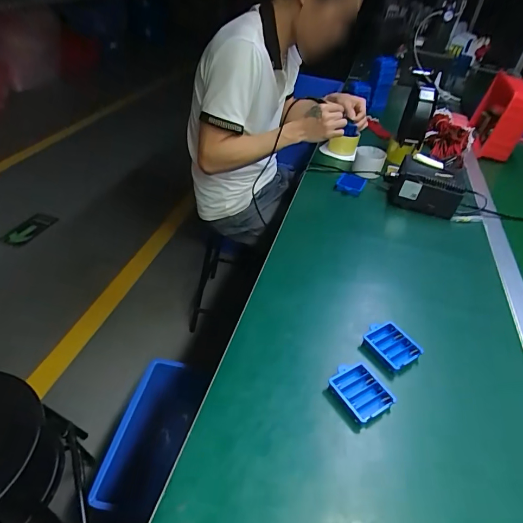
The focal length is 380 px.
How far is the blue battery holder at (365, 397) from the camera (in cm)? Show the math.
Edges: (340, 366), (380, 414)
Physical span: about 8.6 cm
Span in pixels = sqrt((380 - 340)^2 + (414 - 366)^2) = 62 px
Distance = focal length * physical span / span in pixels = 380 * 8.6 / 62 = 52.7 cm
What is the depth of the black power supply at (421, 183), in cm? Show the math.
Edges: (393, 178), (461, 201)
Physical span: about 16.9 cm
Span in pixels = sqrt((461 - 393)^2 + (201 - 178)^2) = 72 px
Distance = focal length * physical span / span in pixels = 380 * 16.9 / 72 = 89.2 cm
